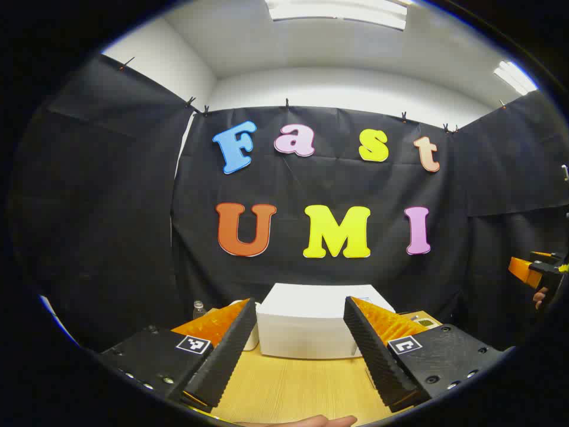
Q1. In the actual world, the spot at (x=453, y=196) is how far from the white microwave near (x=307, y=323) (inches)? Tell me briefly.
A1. distance from the spot at (x=453, y=196) to the white microwave near (x=307, y=323) is roughly 42.8 inches

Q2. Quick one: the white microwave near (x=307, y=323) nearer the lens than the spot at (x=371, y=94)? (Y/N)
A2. Y

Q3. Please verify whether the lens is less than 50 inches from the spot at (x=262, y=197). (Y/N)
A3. Y

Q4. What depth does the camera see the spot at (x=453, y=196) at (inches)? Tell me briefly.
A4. The camera is separated from the spot at (x=453, y=196) by 30.5 inches.

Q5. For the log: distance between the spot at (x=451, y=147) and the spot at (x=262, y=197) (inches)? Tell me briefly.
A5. Measured in 3D, the distance from the spot at (x=451, y=147) to the spot at (x=262, y=197) is 50.7 inches.

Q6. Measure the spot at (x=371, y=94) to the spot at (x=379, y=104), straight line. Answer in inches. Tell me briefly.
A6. Measured in 3D, the distance from the spot at (x=371, y=94) to the spot at (x=379, y=104) is 4.2 inches.

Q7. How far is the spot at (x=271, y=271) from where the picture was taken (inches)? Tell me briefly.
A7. The estimated depth of the spot at (x=271, y=271) from the camera is 33.9 inches.

